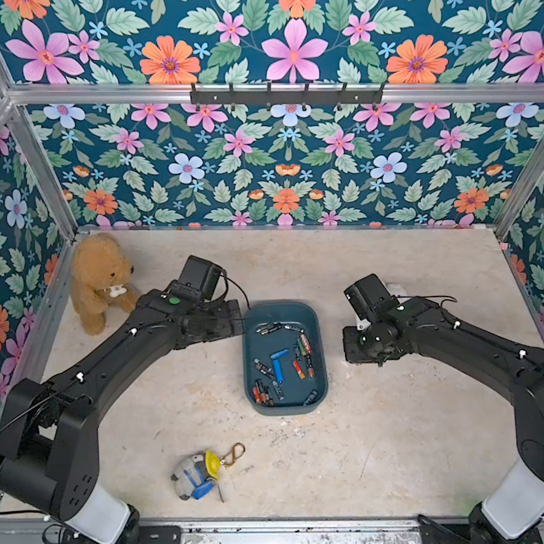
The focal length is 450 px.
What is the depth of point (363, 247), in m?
1.20
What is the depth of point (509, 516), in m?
0.61
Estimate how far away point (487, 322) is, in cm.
104.7
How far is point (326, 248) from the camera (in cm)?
119.7
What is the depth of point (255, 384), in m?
0.94
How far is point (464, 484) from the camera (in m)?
0.82
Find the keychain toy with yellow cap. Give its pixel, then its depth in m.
(196, 477), 0.787 m
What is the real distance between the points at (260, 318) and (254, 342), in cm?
6.9
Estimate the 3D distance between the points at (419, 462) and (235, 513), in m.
0.35
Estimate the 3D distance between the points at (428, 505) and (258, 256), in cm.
65.7
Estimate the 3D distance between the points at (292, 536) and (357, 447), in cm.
19.9
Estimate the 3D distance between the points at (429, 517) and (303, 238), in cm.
70.0
